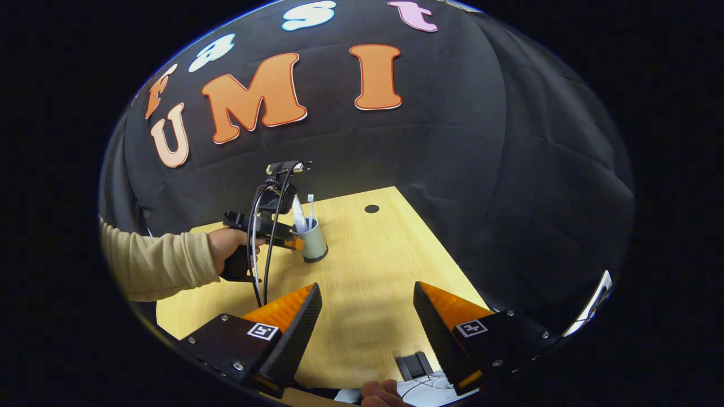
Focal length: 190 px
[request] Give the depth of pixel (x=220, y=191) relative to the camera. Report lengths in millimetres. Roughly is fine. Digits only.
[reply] 612
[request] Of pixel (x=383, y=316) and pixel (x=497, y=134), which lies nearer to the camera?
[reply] pixel (x=383, y=316)
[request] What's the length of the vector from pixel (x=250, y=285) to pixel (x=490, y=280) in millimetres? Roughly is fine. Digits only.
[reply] 1178
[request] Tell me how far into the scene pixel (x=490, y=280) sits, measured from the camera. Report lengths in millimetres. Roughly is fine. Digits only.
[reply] 806
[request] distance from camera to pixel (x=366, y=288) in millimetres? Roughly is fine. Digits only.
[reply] 391
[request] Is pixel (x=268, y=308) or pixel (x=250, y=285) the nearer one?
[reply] pixel (x=268, y=308)
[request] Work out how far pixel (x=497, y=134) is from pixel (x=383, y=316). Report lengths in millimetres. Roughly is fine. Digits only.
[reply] 825
